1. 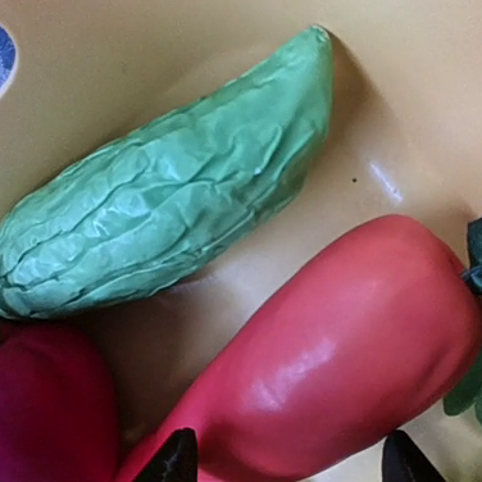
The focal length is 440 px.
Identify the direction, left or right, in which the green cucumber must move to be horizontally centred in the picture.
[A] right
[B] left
[A] right
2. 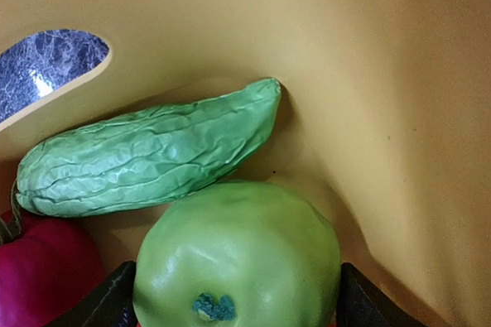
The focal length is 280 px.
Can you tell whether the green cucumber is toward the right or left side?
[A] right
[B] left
[B] left
